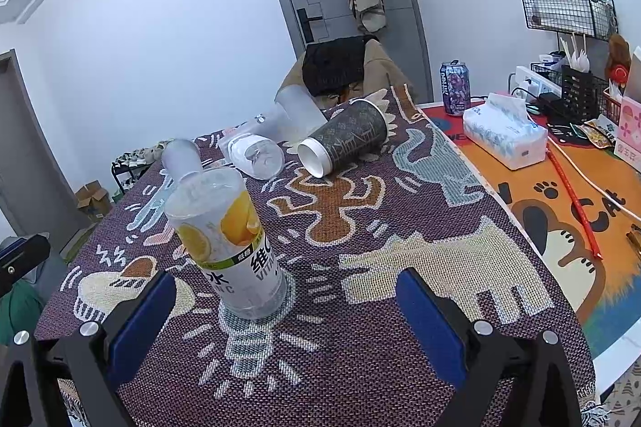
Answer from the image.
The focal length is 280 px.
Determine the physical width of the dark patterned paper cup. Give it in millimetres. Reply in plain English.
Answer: 72mm
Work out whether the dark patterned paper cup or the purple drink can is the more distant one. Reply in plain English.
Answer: I think the purple drink can.
